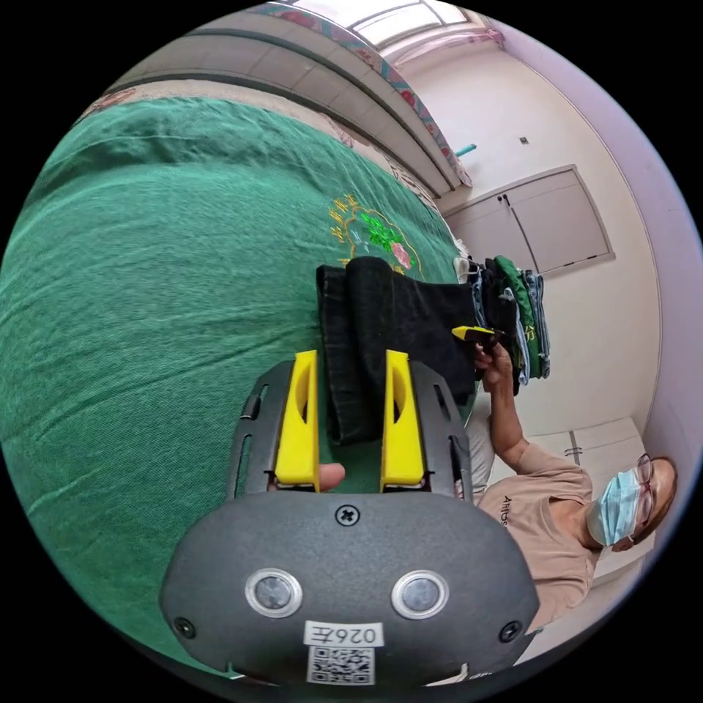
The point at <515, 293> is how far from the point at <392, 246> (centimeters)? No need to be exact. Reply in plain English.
The point at <392, 246> and the point at <515, 293> are 67 cm apart.

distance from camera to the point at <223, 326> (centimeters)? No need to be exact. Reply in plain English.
The z-distance from the camera to the point at <223, 326> is 18 cm.

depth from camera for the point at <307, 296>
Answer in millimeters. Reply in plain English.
The point at <307, 296> has a depth from the camera of 254 mm.

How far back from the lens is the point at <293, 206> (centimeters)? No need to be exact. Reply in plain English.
The point at <293, 206> has a depth from the camera of 27 cm.

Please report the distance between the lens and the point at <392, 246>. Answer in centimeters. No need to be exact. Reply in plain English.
Along the camera's viewing axis, the point at <392, 246> is 48 cm out.

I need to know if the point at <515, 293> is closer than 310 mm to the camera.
no

